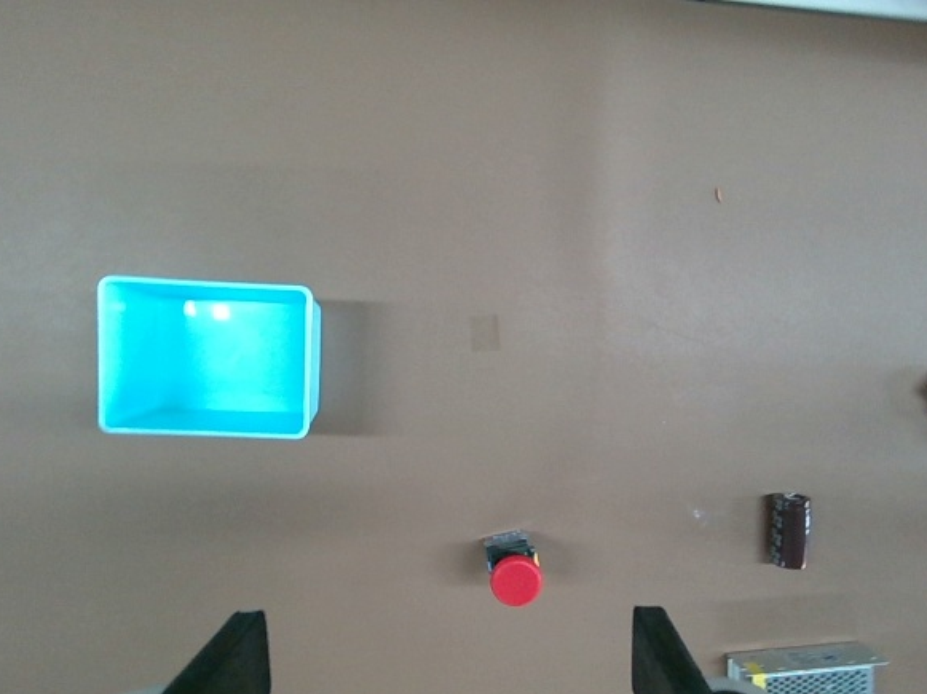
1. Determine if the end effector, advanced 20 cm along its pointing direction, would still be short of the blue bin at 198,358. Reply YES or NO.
YES.
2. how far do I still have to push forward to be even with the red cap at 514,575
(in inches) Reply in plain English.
The gripper's remaining advance to be level with the red cap at 514,575 is 11.5 in.
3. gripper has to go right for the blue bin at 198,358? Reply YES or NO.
NO.
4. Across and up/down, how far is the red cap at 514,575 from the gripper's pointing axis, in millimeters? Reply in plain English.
The in-plane displacement from the gripper axis to the red cap at 514,575 amounts to 26 mm to the right and 103 mm down.
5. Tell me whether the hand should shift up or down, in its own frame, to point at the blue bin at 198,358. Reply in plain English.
To aim directly at the blue bin at 198,358, the end effector must shift, in its own frame, up.
